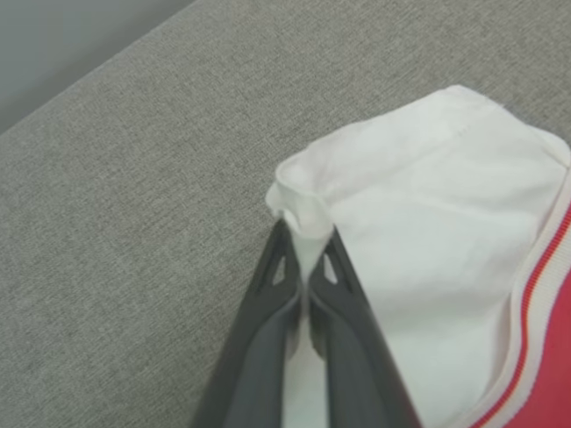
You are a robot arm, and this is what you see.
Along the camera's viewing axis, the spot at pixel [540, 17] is 0.19 m out.
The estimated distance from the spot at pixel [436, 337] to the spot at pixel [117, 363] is 0.12 m.
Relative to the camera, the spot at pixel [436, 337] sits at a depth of 0.15 m.
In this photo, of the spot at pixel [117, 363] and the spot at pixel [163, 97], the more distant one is the spot at pixel [163, 97].
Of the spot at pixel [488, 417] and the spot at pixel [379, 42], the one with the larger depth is the spot at pixel [379, 42].
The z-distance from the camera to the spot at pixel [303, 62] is 0.20 m.
